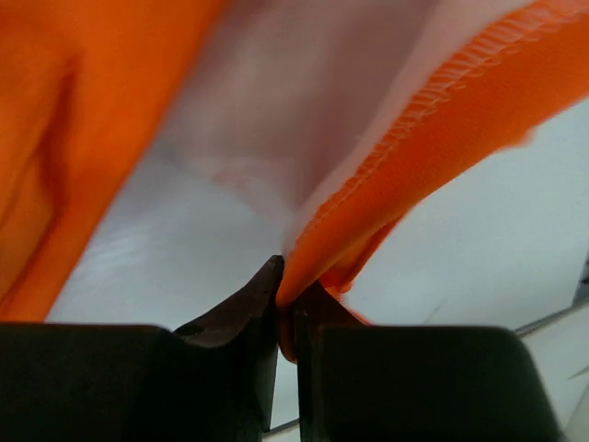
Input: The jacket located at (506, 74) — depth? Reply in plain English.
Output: The jacket located at (506, 74) lies at roughly 4.5 inches from the camera.
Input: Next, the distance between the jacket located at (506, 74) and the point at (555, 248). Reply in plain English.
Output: Going straight from the jacket located at (506, 74) to the point at (555, 248) covers 14.6 inches.
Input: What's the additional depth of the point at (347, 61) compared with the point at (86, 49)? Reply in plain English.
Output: Seen from the camera, the point at (347, 61) lies further off than the point at (86, 49) by about 2.5 inches.
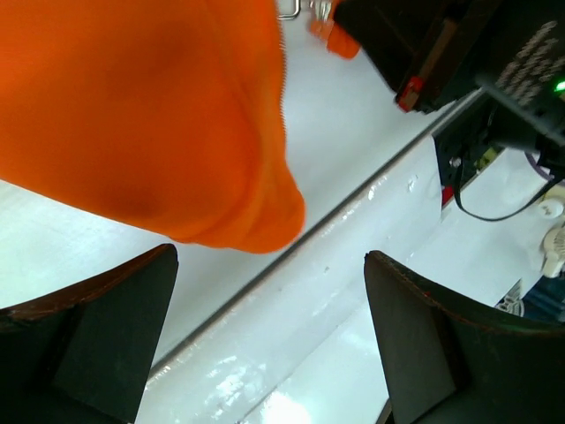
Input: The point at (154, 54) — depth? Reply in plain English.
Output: The point at (154, 54) lies at roughly 6.2 inches from the camera.
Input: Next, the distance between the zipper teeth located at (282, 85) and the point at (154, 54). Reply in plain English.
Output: Going straight from the zipper teeth located at (282, 85) to the point at (154, 54) covers 3.9 inches.
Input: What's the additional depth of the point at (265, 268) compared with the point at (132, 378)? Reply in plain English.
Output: Seen from the camera, the point at (265, 268) lies further off than the point at (132, 378) by about 8.0 inches.
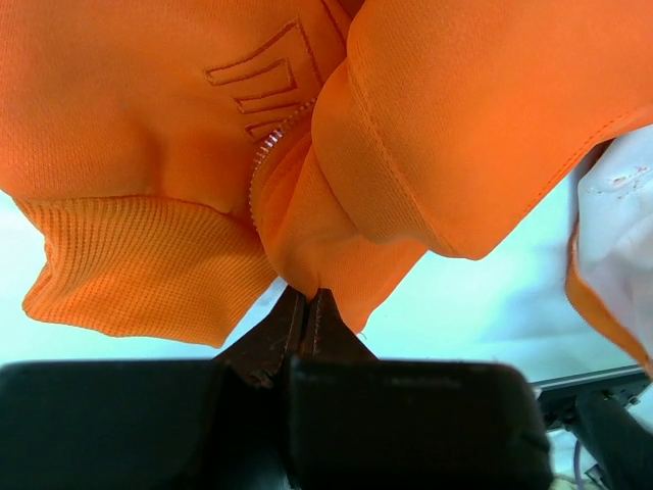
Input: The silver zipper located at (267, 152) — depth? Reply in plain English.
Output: The silver zipper located at (267, 152) lies at roughly 5.3 inches from the camera.
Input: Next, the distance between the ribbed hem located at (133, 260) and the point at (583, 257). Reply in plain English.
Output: Going straight from the ribbed hem located at (133, 260) to the point at (583, 257) covers 11.0 inches.
